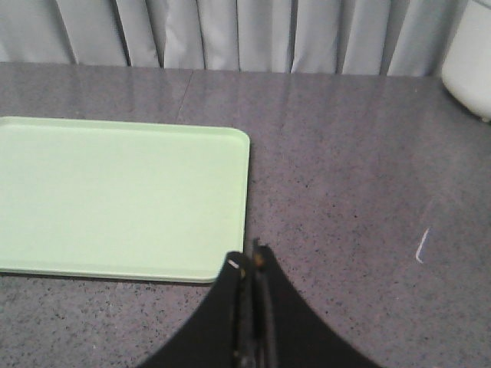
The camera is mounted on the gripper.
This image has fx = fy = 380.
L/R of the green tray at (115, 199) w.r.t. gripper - left
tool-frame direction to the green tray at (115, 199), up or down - down
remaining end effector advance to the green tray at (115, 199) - 11 inches
